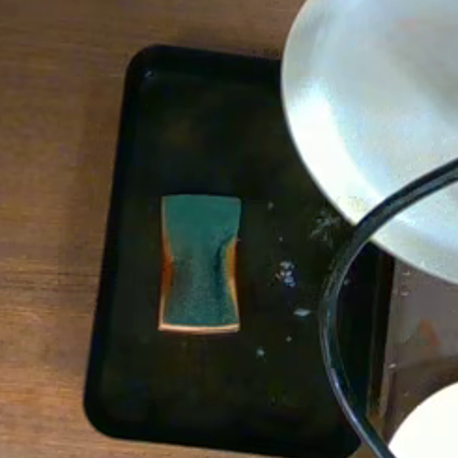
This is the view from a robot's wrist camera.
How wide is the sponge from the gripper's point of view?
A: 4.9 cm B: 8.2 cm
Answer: A: 4.9 cm
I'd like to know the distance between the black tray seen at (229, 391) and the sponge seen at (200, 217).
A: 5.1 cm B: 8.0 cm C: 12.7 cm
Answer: C: 12.7 cm
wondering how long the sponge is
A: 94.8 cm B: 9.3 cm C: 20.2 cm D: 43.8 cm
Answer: B: 9.3 cm
